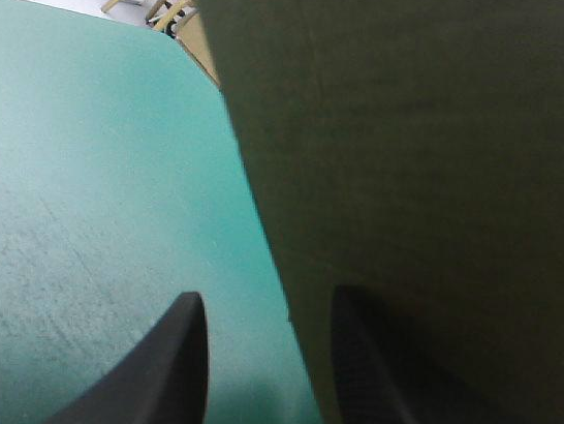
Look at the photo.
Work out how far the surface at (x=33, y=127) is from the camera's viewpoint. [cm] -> 48
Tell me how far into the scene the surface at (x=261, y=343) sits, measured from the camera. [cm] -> 51
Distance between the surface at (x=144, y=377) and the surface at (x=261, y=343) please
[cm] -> 44
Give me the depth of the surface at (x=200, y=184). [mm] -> 634
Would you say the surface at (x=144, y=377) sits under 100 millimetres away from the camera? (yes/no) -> yes
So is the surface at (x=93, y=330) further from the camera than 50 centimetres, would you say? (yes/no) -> no
